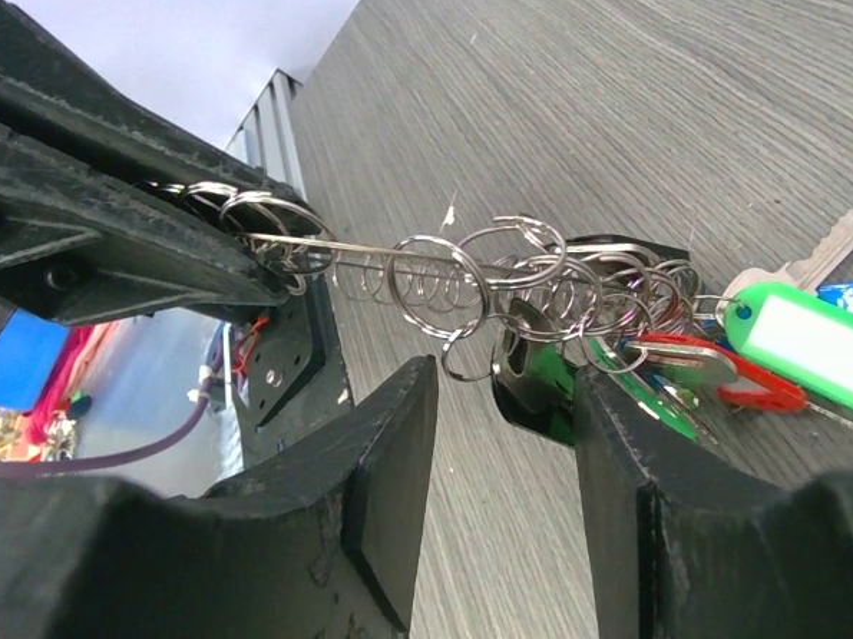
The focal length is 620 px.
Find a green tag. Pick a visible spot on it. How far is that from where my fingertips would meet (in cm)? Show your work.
Where the fingertips would meet: pixel (501, 378), depth: about 14.9 cm
Green tag: pixel (825, 346), depth: about 15.2 cm
Ahead = object depth - fingertip depth = 15.2 - 14.9 = 0.3 cm
Right of the fingertips: about 8.0 cm
Down from the fingertips: about -0.7 cm
Total distance = sqrt(ahead^2 + right^2 + down^2) = sqrt(0.3^2 + 8.0^2 + (-0.7)^2) = 8.0 cm
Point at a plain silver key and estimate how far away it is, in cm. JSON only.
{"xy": [830, 245], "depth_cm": 17.0}
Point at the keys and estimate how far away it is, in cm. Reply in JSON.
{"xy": [739, 367], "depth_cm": 15.5}
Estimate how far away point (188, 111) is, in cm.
62.4
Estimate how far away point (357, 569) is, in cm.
7.4
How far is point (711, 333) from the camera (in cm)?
17.3
